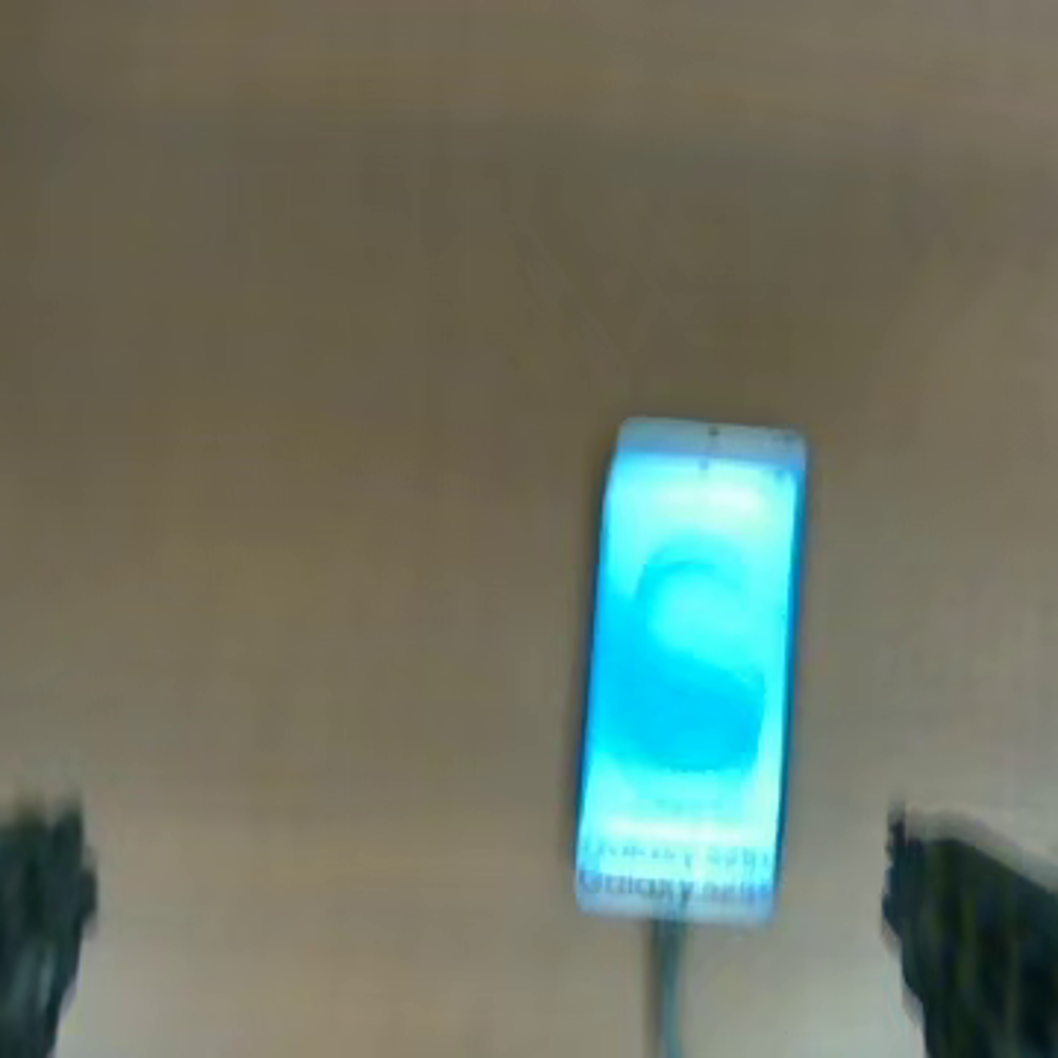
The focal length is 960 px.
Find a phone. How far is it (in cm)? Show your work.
Pixel: (703, 495)
Edge pixels: (673, 919), (708, 424)
Span in the image = √((708 − 673)² + (919 − 424)²) = 496 px
True span ≈ 18.2 cm
Depth = focal length × true span / span in the image = 960 × 18.2 / 496 = 35.2 cm
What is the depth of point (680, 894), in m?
0.346
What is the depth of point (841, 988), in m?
0.346
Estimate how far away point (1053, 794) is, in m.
0.355
